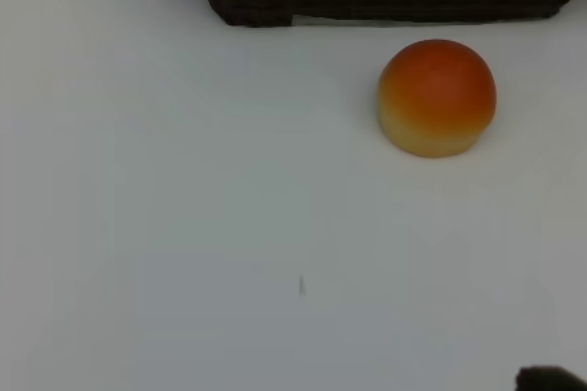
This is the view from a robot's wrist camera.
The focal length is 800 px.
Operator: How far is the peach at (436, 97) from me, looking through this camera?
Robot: 0.443 metres.
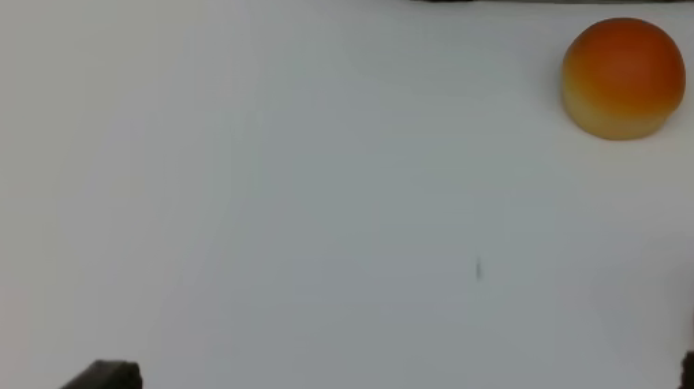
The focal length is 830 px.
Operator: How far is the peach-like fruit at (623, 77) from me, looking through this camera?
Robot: 0.440 metres.
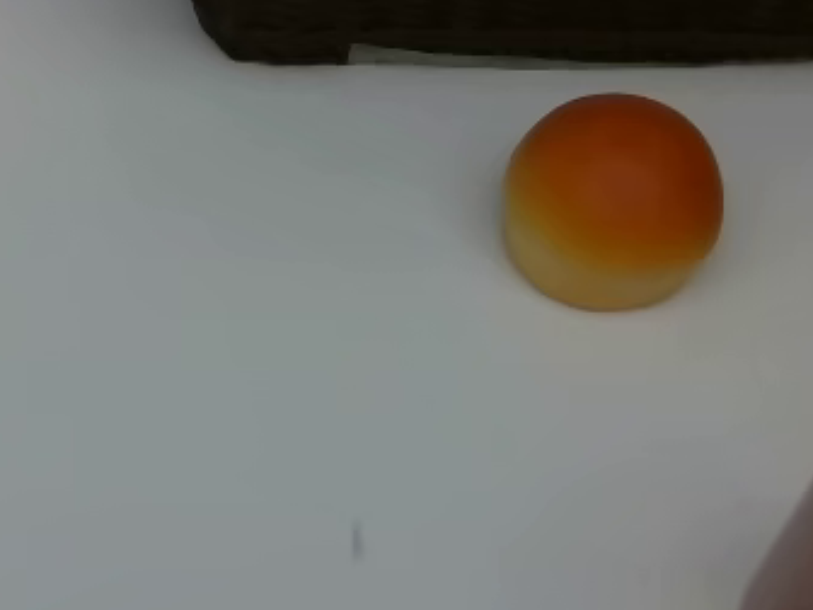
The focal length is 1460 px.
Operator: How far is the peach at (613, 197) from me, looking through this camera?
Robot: 0.440 metres.
